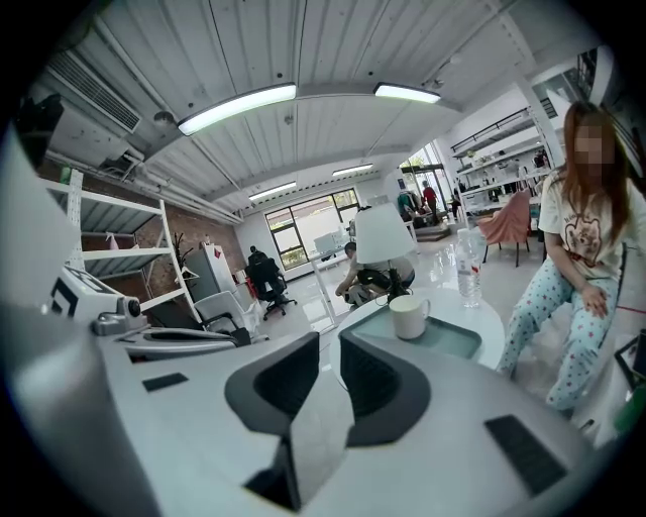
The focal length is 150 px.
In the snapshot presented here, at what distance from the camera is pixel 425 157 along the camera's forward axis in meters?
4.400

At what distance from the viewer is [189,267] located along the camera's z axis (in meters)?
1.822

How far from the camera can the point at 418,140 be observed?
3228 millimetres

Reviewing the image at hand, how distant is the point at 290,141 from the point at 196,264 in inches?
101.16

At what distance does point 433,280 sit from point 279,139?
10.844ft

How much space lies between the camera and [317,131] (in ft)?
7.513

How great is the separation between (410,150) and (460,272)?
494.1 cm

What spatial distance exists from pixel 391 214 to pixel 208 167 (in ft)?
10.206

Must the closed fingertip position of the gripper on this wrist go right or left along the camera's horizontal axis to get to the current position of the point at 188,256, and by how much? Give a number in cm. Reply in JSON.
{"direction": "left", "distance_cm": 206.4}

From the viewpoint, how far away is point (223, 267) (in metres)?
2.256

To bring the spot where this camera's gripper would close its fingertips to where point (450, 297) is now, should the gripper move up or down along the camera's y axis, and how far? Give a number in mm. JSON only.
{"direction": "down", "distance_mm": 84}

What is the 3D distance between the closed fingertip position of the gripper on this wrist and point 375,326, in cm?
41.6

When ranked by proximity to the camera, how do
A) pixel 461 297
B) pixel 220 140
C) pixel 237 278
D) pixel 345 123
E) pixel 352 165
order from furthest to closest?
pixel 352 165
pixel 237 278
pixel 345 123
pixel 220 140
pixel 461 297

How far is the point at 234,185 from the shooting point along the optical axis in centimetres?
269.5

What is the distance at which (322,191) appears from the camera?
176.85 inches

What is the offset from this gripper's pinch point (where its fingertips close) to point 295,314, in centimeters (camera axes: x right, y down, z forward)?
(-51.6, 89.8, 229.4)

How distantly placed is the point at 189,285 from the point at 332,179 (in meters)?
4.498

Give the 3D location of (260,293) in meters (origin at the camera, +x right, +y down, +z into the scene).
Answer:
(-1.138, 0.628, 2.472)

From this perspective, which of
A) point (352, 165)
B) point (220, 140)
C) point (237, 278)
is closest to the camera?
point (220, 140)

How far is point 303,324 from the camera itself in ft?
6.571

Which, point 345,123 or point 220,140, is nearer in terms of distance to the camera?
point 220,140

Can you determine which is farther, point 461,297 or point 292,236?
point 292,236

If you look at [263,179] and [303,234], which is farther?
[303,234]

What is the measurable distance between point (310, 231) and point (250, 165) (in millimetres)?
2448

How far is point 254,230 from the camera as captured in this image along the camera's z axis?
432.8 centimetres

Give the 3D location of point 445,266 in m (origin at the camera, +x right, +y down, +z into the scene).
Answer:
(1.914, 0.148, 2.102)

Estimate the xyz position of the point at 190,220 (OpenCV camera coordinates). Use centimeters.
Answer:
(-272.4, -72.4, 240.1)
